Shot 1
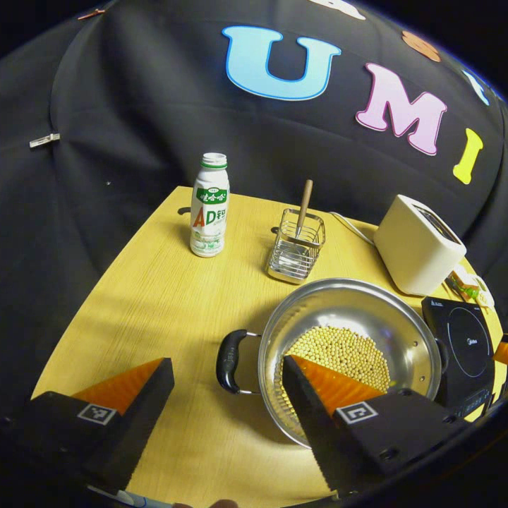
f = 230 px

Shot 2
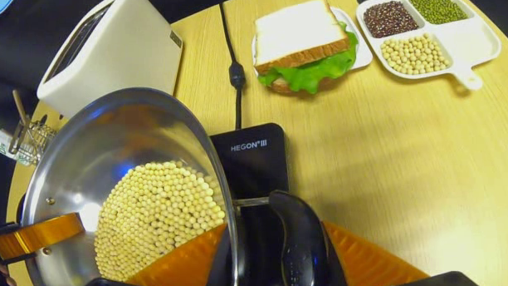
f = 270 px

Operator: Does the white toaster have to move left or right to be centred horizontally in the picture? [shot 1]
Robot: Left.
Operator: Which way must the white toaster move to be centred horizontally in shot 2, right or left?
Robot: Right.
